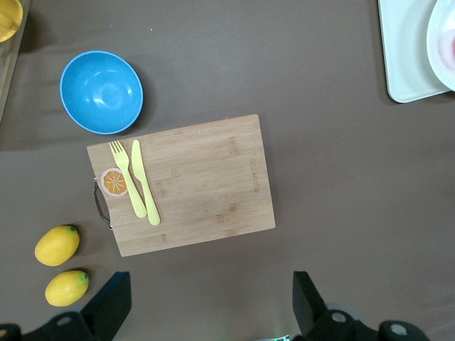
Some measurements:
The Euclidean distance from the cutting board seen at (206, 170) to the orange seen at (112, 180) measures 0.181 m.
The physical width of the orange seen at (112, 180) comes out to 0.049 m.
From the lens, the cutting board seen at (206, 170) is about 0.537 m away.
